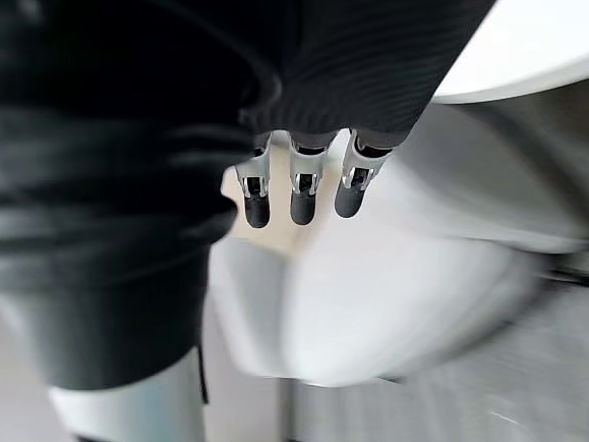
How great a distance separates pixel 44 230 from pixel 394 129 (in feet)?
0.301

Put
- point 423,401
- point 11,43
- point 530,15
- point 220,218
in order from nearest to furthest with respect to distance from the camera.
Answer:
point 11,43
point 220,218
point 530,15
point 423,401

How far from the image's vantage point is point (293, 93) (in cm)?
7.3

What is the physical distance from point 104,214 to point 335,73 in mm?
54

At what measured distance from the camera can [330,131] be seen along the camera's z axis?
0.092 meters

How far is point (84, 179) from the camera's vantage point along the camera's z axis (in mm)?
41

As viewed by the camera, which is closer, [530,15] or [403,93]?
[403,93]

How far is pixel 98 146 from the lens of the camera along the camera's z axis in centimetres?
4.1

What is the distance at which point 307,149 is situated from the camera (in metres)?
0.130

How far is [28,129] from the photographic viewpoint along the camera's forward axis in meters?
0.038

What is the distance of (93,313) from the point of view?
0.046 metres

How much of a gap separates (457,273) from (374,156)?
1.432ft

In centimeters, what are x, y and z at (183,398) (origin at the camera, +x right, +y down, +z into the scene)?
(-2.3, 3.6, 5.9)

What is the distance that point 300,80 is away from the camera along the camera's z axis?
69mm

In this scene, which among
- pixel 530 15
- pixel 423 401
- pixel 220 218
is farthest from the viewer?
pixel 423 401

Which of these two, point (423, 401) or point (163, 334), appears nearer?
point (163, 334)

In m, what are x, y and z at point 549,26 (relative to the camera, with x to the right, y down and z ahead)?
(0.114, -0.086, 0.142)

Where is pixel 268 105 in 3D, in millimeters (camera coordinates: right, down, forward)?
(-5, -24, 65)

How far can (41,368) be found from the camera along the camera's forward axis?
49 mm

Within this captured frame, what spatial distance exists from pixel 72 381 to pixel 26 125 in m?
0.041

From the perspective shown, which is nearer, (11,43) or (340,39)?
(11,43)

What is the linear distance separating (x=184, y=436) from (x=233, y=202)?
0.050 meters

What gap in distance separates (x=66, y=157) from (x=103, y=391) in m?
0.039
